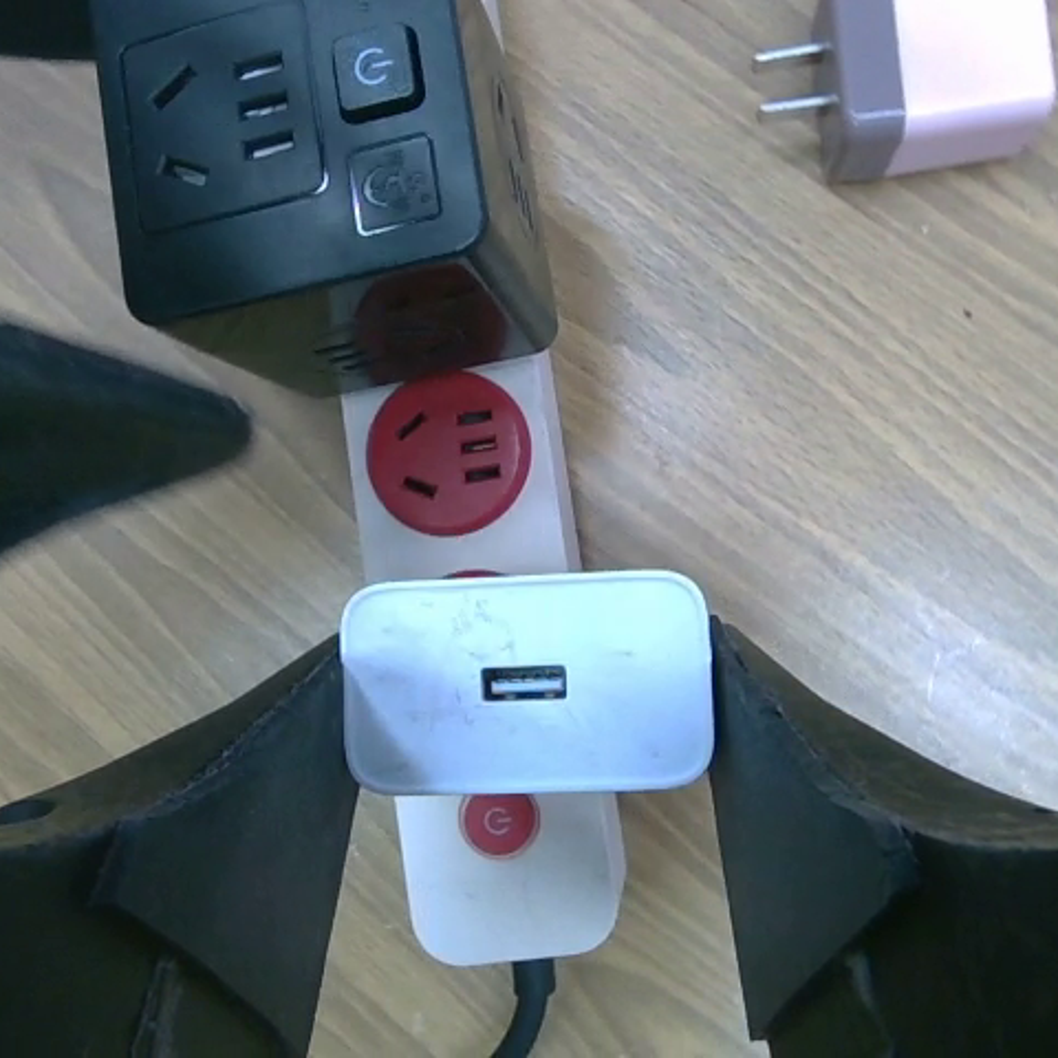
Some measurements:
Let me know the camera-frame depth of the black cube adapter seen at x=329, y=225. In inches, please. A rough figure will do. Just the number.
5
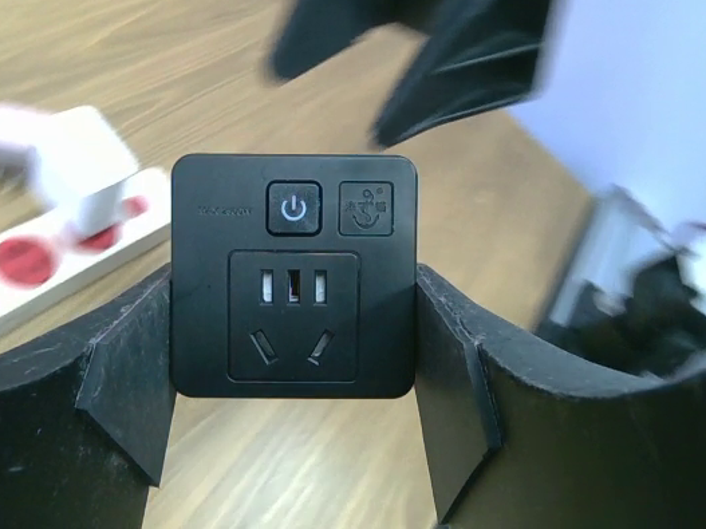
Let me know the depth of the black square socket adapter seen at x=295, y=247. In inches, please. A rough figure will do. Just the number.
5
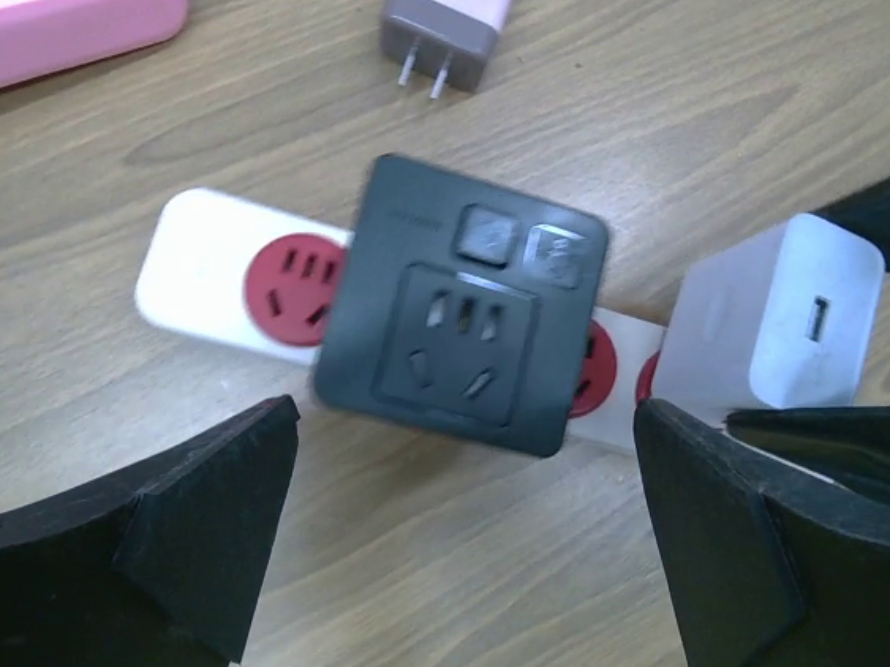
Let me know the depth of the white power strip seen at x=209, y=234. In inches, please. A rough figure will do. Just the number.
8
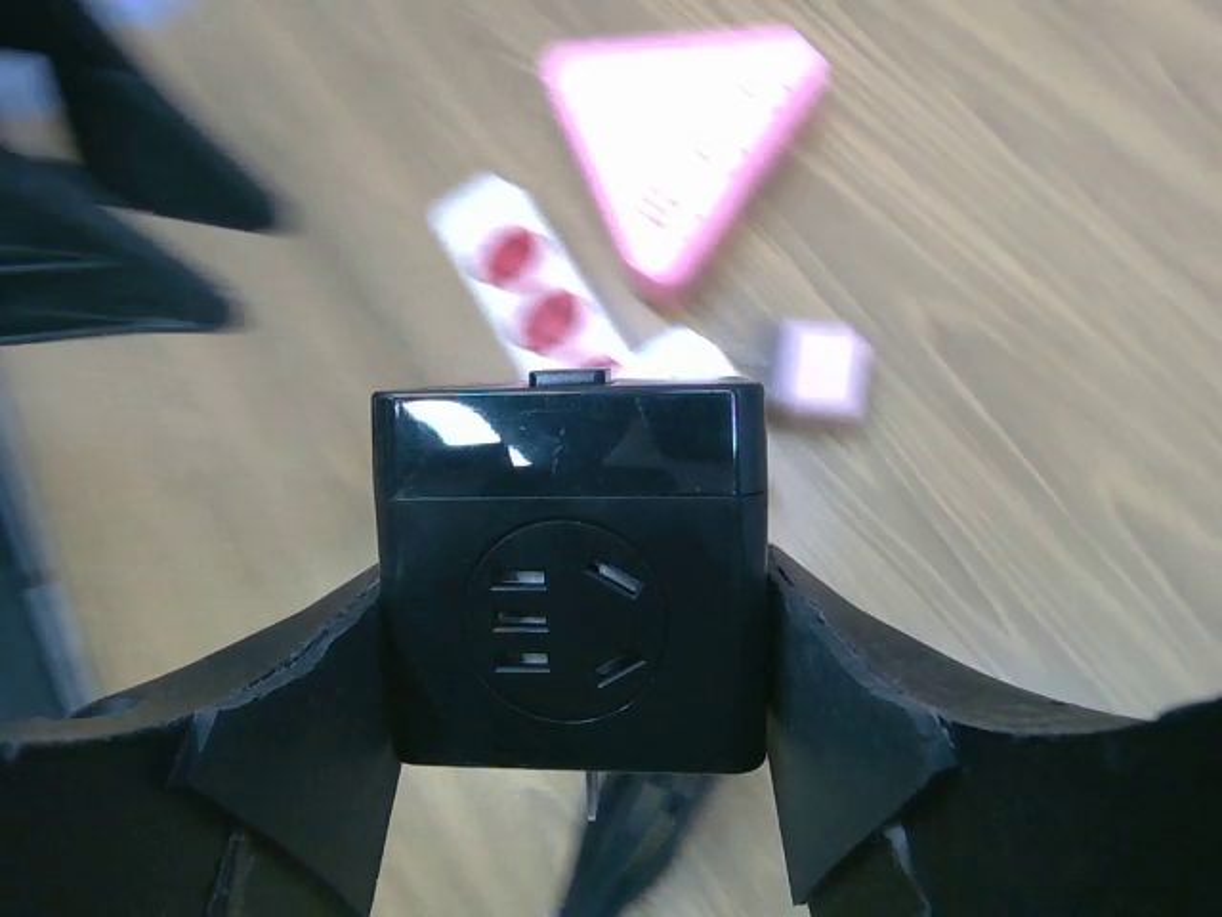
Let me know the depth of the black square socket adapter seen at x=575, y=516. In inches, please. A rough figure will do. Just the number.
4
